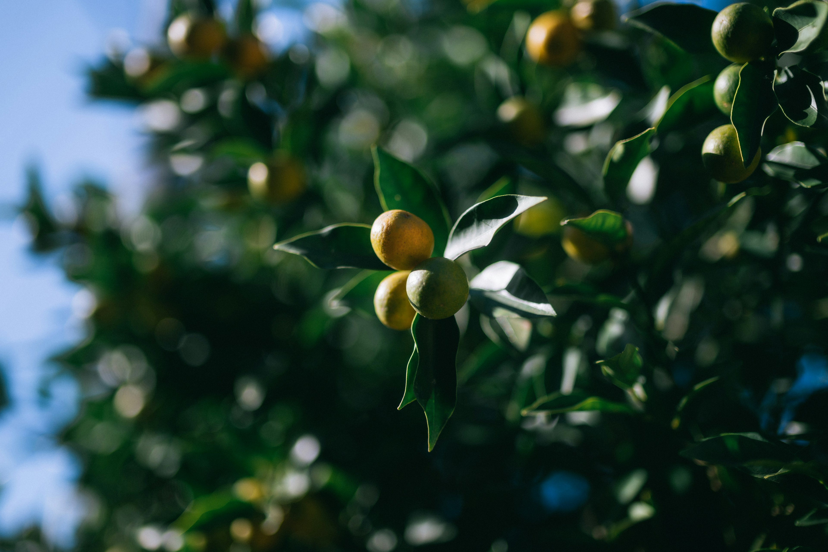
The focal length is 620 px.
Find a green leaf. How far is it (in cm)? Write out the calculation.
Position in the image: (434, 371)
Edges: (430, 450), (434, 321)
Size in the image = √((434 - 430)² + (450 - 321)²) = 129 px
Actual size ≈ 5.8 cm
Depth = focal length · actual size / size in the image = 620 · 5.8 / 129 = 27.9 cm
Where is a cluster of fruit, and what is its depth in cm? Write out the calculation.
Position in the image: (414, 272)
Edges: (388, 211), (433, 319)
Size in the image = √((433 - 388)² + (319 - 211)²) = 117 px
Actual size ≈ 5.3 cm
Depth = focal length · actual size / size in the image = 620 · 5.3 / 117 = 28.1 cm
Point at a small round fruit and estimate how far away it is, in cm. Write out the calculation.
Position in the image: (437, 288)
Edges: (413, 306), (462, 269)
Size in the image = √((462 - 413)² + (306 - 269)²) = 61 px
Actual size ≈ 2.6 cm
Depth = focal length · actual size / size in the image = 620 · 2.6 / 61 = 26.4 cm
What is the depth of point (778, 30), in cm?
27.8
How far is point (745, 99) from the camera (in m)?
0.271
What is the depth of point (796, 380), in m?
0.341
